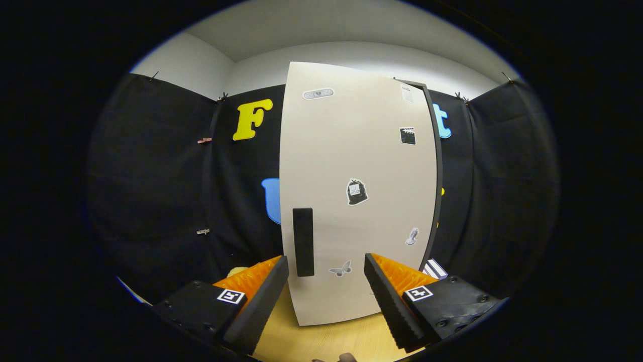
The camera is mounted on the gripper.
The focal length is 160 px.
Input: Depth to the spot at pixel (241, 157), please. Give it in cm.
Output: It's about 87.0 cm away.
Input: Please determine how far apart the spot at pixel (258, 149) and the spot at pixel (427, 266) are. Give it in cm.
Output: Roughly 106.3 cm in a straight line.
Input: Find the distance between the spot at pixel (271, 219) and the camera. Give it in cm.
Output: It's roughly 84.6 cm from the lens.
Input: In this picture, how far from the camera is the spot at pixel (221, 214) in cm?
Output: Close to 87.7 cm.
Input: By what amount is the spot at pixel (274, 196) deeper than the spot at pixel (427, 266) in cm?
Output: About 34.1 cm.
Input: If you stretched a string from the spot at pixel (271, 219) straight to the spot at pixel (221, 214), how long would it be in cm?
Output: Somewhere around 36.5 cm.
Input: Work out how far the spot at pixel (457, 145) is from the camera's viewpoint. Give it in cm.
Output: Depth: 75.2 cm.
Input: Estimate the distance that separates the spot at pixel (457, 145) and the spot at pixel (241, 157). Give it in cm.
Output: approx 133.2 cm
